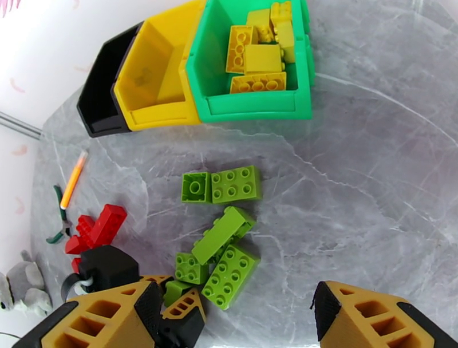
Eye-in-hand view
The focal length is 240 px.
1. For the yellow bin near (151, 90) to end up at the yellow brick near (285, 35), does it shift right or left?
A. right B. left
A
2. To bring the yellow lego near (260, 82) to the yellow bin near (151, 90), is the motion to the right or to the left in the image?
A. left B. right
A
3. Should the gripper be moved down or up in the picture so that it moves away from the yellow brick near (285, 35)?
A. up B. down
B
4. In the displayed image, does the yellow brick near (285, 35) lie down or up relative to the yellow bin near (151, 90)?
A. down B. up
B
